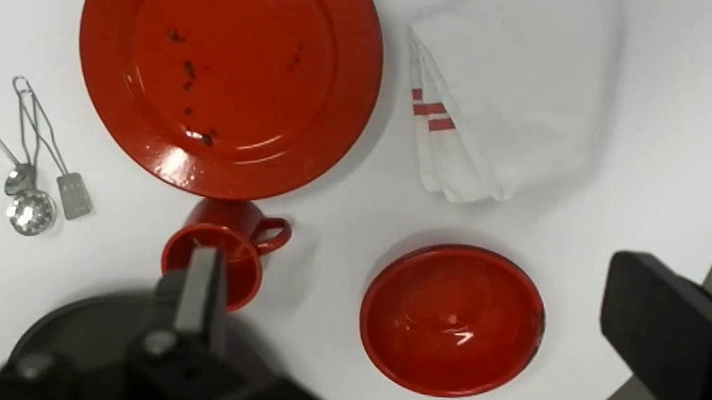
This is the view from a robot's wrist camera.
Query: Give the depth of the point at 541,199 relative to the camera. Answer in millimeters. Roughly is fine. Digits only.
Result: 659
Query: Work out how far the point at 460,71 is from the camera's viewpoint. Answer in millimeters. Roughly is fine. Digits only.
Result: 605
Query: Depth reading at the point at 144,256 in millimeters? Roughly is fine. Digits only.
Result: 702
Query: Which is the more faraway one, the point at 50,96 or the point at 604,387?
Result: point at 604,387
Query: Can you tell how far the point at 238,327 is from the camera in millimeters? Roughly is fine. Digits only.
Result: 739
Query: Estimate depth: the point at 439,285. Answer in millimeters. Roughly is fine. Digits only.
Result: 706
